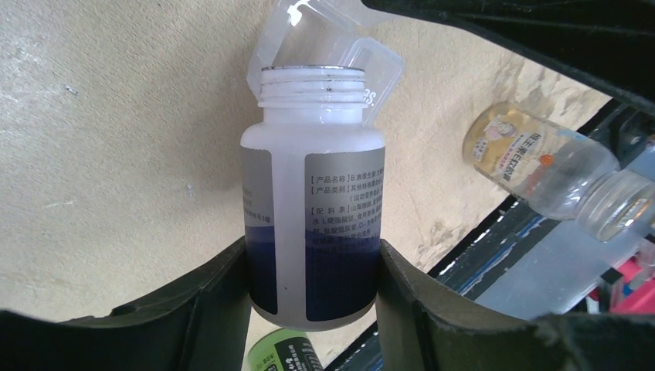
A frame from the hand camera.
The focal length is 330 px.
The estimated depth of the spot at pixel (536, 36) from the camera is 7.3 cm.
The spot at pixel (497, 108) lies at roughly 22.0 cm from the camera.
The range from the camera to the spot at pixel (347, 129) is 10.1 cm.
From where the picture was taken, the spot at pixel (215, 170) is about 15.5 cm away.
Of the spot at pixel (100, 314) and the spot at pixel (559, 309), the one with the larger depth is the spot at pixel (559, 309).
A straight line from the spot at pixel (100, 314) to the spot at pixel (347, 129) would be 16.5 cm long.
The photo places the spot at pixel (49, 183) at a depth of 12.6 cm.
